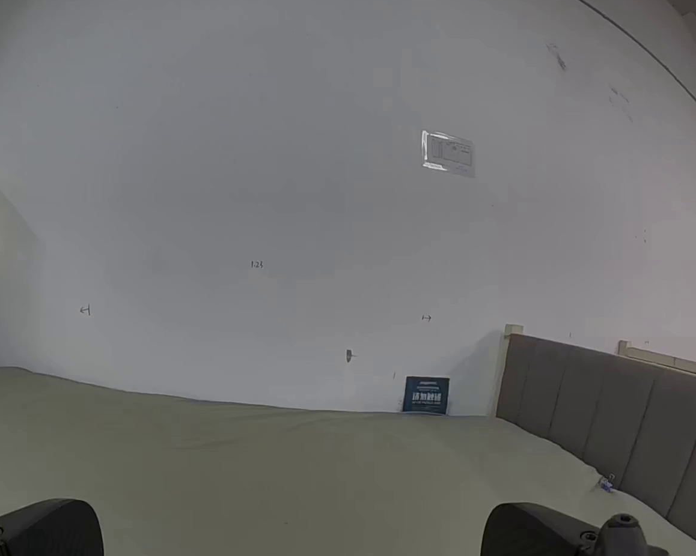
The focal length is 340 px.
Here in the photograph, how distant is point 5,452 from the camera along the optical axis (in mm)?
373

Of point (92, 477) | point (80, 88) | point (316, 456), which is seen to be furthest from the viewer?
point (80, 88)

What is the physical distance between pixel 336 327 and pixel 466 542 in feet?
2.66

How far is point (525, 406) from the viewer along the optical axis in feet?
3.19

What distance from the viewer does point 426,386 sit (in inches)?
46.87

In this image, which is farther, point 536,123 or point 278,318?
point 536,123

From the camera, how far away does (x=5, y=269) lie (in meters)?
0.91

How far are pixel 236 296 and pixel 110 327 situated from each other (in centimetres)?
48.5

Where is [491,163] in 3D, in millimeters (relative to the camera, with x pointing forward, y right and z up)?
(1296, 590, 480)

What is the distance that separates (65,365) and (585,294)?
2.22m

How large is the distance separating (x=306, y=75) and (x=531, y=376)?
1.31 meters

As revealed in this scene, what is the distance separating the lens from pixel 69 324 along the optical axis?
967 mm

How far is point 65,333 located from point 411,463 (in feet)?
4.11

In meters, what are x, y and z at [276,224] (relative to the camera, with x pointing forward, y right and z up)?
(1.127, -0.236, 0.182)

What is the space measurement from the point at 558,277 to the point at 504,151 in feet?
1.87

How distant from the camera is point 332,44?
1195mm

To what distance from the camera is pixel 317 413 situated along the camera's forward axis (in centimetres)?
101.8

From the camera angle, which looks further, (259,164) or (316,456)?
(259,164)

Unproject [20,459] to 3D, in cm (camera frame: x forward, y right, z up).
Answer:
(37.7, -62.7, -32.5)

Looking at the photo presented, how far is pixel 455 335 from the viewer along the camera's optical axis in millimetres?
1226

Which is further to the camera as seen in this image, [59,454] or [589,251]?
[589,251]

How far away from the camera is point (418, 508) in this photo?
1.682 ft

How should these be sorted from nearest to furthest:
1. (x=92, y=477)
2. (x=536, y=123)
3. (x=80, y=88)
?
(x=92, y=477) < (x=80, y=88) < (x=536, y=123)
